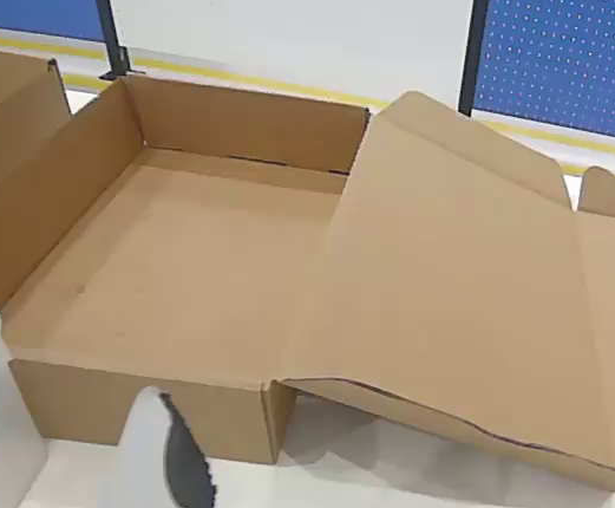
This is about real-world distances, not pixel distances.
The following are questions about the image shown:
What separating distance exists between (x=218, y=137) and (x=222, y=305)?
0.210 metres

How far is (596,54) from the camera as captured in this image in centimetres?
215.5

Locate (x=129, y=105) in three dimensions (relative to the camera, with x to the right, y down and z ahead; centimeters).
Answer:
(-14.7, -12.3, 56.9)

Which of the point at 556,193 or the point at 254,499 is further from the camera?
the point at 556,193

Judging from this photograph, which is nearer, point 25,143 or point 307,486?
point 307,486

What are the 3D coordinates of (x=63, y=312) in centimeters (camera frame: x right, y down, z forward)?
(-15.7, 4.1, 42.1)

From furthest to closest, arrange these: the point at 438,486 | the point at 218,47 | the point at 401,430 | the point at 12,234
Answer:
the point at 218,47 > the point at 12,234 > the point at 401,430 > the point at 438,486

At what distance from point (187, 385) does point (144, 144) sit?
35.1 centimetres

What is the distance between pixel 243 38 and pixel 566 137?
4.594 ft

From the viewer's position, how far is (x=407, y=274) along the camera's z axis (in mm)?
360

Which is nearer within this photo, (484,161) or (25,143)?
(484,161)

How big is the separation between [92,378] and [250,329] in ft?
0.385

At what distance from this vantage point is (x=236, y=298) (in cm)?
42.6

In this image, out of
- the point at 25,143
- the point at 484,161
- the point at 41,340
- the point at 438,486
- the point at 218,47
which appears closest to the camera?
the point at 438,486

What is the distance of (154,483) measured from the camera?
97mm

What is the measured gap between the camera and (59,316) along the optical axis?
420mm

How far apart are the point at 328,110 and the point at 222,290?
196mm

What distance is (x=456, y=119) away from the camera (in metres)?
0.526

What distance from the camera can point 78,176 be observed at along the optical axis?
50.5 centimetres

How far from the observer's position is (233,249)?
0.472m

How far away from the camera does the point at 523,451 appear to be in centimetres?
25.3

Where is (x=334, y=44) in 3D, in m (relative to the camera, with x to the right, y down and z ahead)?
(0.123, -0.837, 2.515)

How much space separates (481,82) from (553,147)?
0.399 meters
